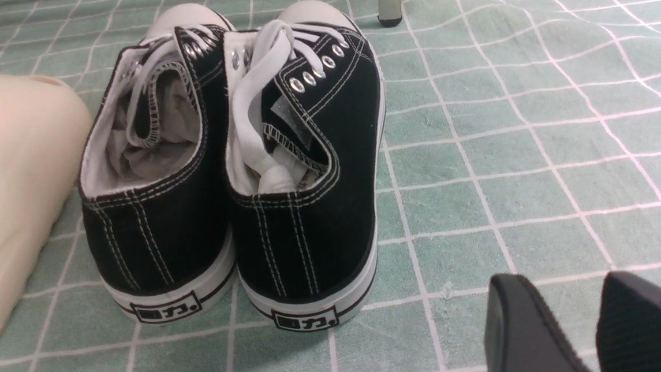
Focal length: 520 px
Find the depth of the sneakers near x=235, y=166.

That's 22.6 centimeters.

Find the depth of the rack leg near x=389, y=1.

That's 46.9 centimeters.

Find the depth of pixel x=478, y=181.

That's 31.7 centimeters.

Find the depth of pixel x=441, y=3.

That's 49.7 centimeters.

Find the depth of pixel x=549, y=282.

That's 25.9 centimeters.

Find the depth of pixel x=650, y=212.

That's 28.4 centimeters.

